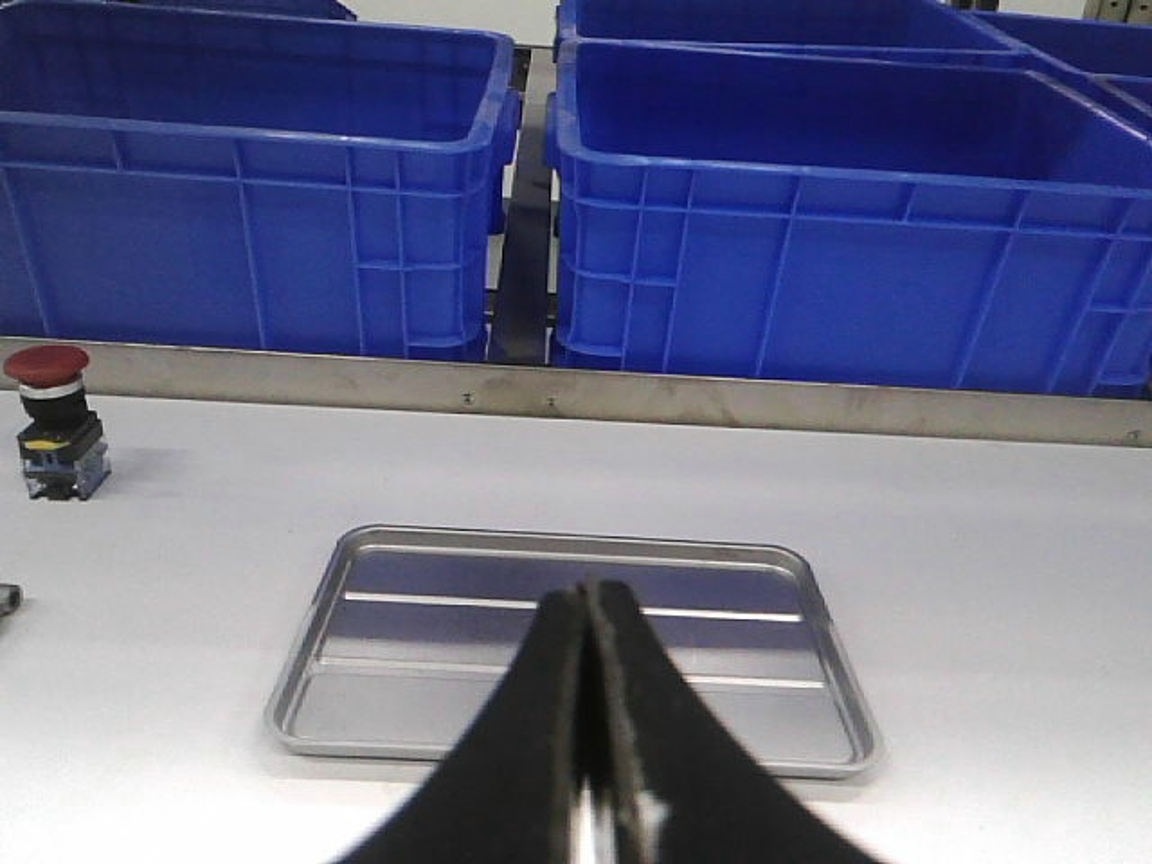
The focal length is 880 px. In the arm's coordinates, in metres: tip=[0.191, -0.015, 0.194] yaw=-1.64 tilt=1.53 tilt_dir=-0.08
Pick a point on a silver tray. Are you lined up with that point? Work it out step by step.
Silver tray: at (447, 641)
Spot straight below the gripper: below the picture
Error right in the picture ≈ -0.047 m
Error up in the picture ≈ 0.225 m
Picture right, in the arm's axes = (cos(yaw), sin(yaw)) = (cos(-1.64), sin(-1.64)) = (-0.069, -0.998)
Picture up, in the arm's axes = (-sin(yaw), cos(yaw)) = (0.998, -0.069)
Move = error right × picture right + error up × picture up = -0.047 × (-0.069, -0.998) + 0.225 × (0.998, -0.069) = (0.228, 0.031) m
Goal = tip + move = (0.191, -0.015) + (0.228, 0.031) = (0.419, 0.016) m
Distance to move = √(0.228² + 0.031²) = 0.230 m
Lined up (within 0.02 m)? 0.230 ≥ 0.02, so no
